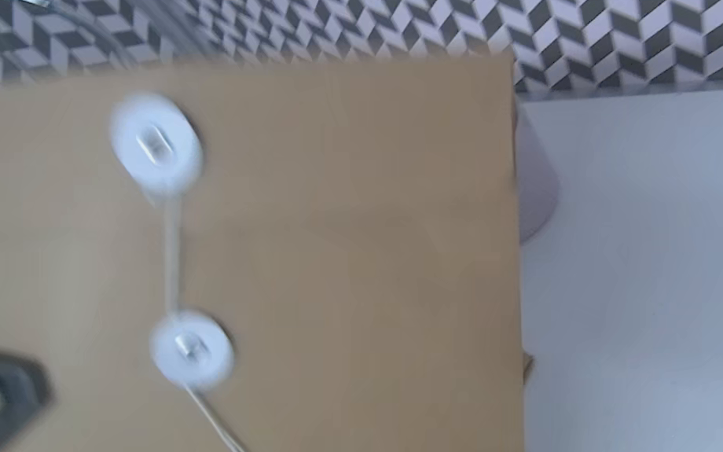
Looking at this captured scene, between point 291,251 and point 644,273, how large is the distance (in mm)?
289

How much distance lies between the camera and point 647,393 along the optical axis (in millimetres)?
312

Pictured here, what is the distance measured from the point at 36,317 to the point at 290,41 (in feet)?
1.907

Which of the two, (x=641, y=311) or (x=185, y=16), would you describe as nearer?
(x=641, y=311)

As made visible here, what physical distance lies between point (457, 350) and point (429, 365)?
1.2 centimetres

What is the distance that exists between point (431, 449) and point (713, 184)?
1.050 feet

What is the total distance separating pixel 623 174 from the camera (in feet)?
1.386

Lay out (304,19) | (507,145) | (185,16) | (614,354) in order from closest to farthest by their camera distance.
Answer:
(507,145)
(614,354)
(304,19)
(185,16)

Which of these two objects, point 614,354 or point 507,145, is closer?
point 507,145

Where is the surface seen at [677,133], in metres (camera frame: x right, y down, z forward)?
(0.265, -0.072, 0.416)

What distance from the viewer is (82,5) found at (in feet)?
2.340

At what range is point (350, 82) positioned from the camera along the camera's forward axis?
0.183 meters

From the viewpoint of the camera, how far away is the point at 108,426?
0.203 meters

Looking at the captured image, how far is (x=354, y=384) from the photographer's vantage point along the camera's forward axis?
0.634 feet

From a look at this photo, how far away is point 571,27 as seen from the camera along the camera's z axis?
48.1 centimetres

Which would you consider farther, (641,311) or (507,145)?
(641,311)

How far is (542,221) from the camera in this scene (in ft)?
1.429

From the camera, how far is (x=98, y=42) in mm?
730

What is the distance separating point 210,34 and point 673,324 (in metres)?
0.706

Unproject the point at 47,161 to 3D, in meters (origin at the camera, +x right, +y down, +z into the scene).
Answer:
(-0.103, -0.018, 0.196)

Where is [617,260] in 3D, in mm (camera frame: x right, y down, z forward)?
(198, 25, 379)

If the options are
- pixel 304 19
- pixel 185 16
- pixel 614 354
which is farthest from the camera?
pixel 185 16

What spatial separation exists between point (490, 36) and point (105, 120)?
434mm
